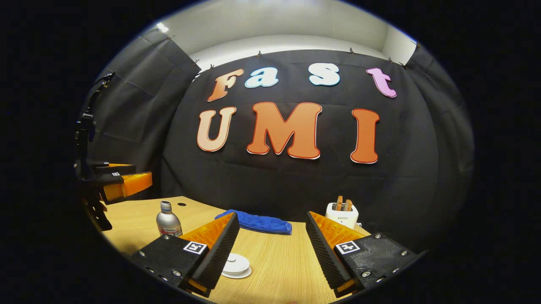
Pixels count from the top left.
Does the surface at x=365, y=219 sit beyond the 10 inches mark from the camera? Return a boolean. True
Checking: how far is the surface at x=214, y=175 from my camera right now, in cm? 77.5 centimeters
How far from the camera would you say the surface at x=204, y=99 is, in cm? 96.0 centimeters
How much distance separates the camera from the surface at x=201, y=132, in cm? 86.6 centimeters
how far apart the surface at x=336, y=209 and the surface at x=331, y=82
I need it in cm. 76.9 centimeters
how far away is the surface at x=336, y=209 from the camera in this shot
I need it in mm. 454 millimeters
